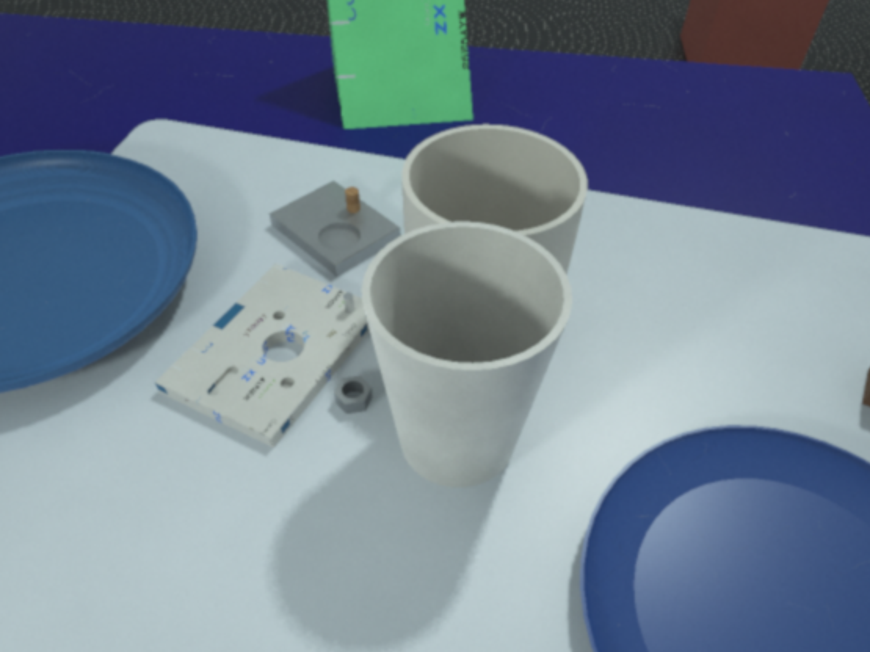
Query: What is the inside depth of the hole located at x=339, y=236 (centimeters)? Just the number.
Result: 0.3
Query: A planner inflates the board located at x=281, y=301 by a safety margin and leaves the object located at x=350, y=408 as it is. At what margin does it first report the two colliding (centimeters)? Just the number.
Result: 0.9
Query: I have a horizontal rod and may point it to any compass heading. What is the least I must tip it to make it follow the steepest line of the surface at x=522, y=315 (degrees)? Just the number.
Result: 83
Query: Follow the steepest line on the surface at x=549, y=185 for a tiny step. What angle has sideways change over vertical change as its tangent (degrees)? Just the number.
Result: 1
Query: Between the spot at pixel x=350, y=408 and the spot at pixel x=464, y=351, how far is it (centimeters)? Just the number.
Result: 6.2
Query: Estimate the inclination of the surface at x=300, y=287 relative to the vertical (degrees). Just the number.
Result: 90
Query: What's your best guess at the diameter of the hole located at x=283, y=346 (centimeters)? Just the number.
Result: 2.1
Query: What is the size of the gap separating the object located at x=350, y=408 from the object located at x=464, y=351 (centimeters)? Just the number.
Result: 1.9
